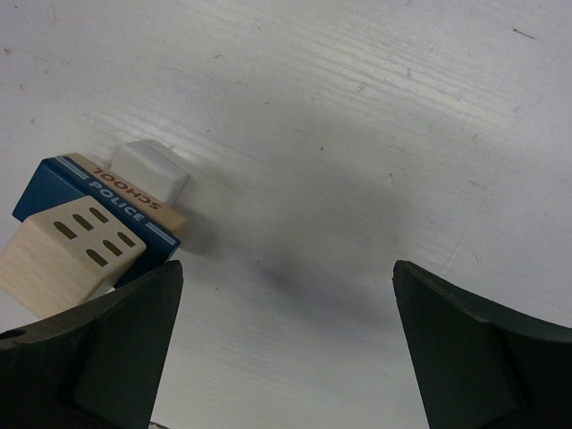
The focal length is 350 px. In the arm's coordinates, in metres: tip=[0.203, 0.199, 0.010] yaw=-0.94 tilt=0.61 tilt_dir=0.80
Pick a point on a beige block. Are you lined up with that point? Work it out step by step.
Beige block: at (72, 246)
Going straight down, the gripper lands at: (296, 242)
Error right in the image ≈ -0.061 m
Error up in the image ≈ 0.021 m
Image right, in the arm's axes = (cos(yaw), sin(yaw)) = (cos(-0.94), sin(-0.94)) = (0.590, -0.808)
Image up, in the arm's axes = (-sin(yaw), cos(yaw)) = (0.808, 0.590)
Move = error right · image right + error up · image up = -0.061 · (0.590, -0.808) + 0.021 · (0.808, 0.590) = (-0.019, 0.062) m
New position = tip + move = (0.203, 0.199) + (-0.019, 0.062) = (0.184, 0.261) m
Distance to move = √((-0.019)² + 0.062²) = 0.065 m
Lined up (within 0.02 m)? 0.065 ≥ 0.02, so no
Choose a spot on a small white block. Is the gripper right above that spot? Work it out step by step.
Small white block: at (138, 163)
Going straight down, the gripper lands at: (296, 242)
Error right in the image ≈ -0.071 m
Error up in the image ≈ 0.040 m
Image right, in the arm's axes = (cos(yaw), sin(yaw)) = (cos(-0.94), sin(-0.94)) = (0.590, -0.808)
Image up, in the arm's axes = (-sin(yaw), cos(yaw)) = (0.808, 0.590)
Move = error right · image right + error up · image up = -0.071 · (0.590, -0.808) + 0.040 · (0.808, 0.590) = (-0.010, 0.081) m
New position = tip + move = (0.203, 0.199) + (-0.010, 0.081) = (0.193, 0.280) m
Distance to move = √((-0.010)² + 0.081²) = 0.082 m
Lined up (within 0.02 m)? 0.082 ≥ 0.02, so no
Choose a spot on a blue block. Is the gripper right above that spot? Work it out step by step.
Blue block: at (58, 182)
Going straight down, the gripper lands at: (296, 242)
Error right in the image ≈ -0.085 m
Error up in the image ≈ 0.036 m
Image right, in the arm's axes = (cos(yaw), sin(yaw)) = (cos(-0.94), sin(-0.94)) = (0.590, -0.808)
Image up, in the arm's axes = (-sin(yaw), cos(yaw)) = (0.808, 0.590)
Move = error right · image right + error up · image up = -0.085 · (0.590, -0.808) + 0.036 · (0.808, 0.590) = (-0.021, 0.090) m
New position = tip + move = (0.203, 0.199) + (-0.021, 0.090) = (0.182, 0.289) m
Distance to move = √((-0.021)² + 0.090²) = 0.092 m
Lined up (within 0.02 m)? 0.092 ≥ 0.02, so no
